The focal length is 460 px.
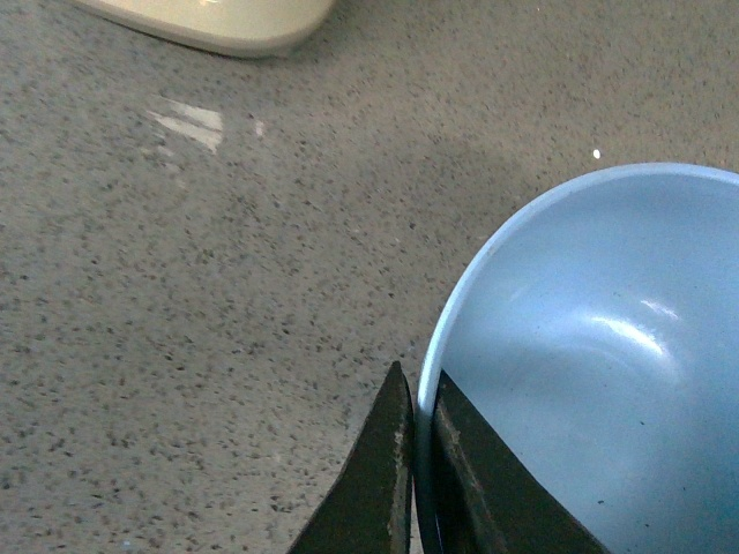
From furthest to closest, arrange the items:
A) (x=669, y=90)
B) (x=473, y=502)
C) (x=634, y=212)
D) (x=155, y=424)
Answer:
(x=669, y=90)
(x=155, y=424)
(x=634, y=212)
(x=473, y=502)

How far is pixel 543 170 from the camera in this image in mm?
245

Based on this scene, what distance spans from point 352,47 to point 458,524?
0.249 metres

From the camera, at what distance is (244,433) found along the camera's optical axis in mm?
175

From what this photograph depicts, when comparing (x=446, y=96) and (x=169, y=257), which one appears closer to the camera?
(x=169, y=257)

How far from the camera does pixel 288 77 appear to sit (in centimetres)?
23.8

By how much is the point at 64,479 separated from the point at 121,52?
196 mm

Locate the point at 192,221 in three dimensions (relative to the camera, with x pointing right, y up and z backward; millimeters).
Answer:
(-77, 28, -201)

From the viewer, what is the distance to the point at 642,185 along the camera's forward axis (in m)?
0.105

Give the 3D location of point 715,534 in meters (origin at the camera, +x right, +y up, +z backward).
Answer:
(0.094, -0.068, -0.125)

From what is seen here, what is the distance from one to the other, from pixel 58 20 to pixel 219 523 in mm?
247

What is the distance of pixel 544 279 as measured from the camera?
127mm

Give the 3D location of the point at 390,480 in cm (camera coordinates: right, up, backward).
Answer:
(0.3, -2.9, -6.7)

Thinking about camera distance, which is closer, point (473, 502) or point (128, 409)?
point (473, 502)

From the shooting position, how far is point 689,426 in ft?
0.438

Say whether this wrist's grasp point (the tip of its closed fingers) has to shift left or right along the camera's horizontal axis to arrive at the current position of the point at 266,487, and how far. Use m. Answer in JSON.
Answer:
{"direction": "left", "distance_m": 0.047}

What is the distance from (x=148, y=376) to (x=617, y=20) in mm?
353

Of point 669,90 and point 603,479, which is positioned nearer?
point 603,479

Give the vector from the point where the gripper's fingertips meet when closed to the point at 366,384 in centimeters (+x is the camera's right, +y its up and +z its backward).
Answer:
(-1.0, -2.0, -8.9)

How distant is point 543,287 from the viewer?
0.128 meters

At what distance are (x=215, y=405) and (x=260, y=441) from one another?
0.022m

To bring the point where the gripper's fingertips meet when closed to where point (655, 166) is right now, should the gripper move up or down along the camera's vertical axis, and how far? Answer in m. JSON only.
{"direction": "up", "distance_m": 0.047}

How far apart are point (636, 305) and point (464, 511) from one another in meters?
0.099

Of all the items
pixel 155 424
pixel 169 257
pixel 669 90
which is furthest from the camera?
pixel 669 90

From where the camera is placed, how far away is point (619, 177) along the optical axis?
0.325 feet

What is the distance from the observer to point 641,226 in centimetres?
12.1

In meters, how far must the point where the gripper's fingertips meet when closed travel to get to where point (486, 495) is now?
0.039
